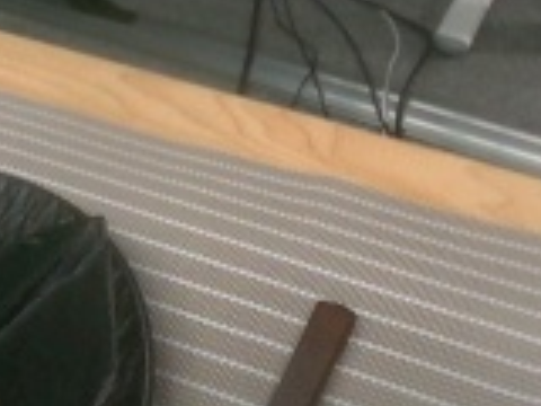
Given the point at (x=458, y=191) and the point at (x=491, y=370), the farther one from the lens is the point at (x=458, y=191).
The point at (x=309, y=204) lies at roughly 33.4 cm from the camera.
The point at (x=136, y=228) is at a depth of 32.0 cm.
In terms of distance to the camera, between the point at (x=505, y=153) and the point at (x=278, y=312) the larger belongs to the point at (x=505, y=153).
